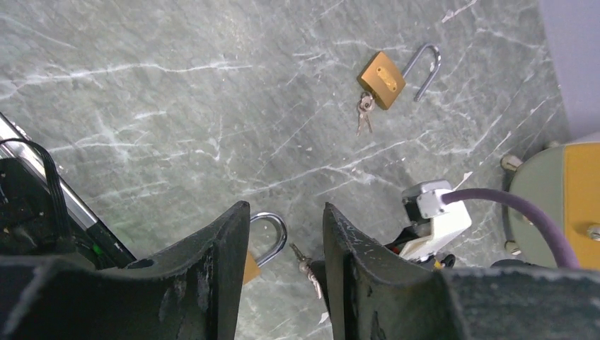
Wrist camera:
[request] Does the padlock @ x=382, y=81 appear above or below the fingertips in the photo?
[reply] above
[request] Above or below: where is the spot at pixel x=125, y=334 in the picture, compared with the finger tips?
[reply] below
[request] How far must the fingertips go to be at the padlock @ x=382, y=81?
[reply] 0.281 meters
